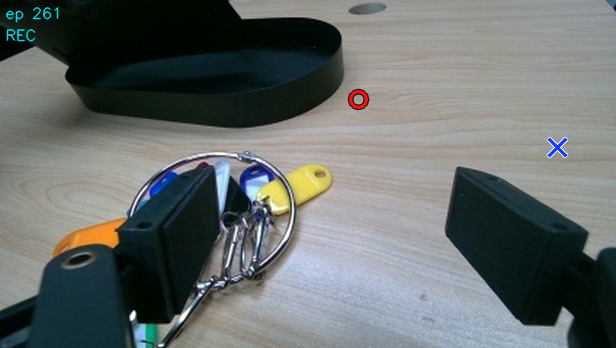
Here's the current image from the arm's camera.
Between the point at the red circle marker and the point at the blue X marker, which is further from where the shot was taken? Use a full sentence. Of the point at the blue X marker and the point at the red circle marker, the one sitting further away is the point at the red circle marker.
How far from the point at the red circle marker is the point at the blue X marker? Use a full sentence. The point at the blue X marker and the point at the red circle marker sit about 5.3 in from each other.
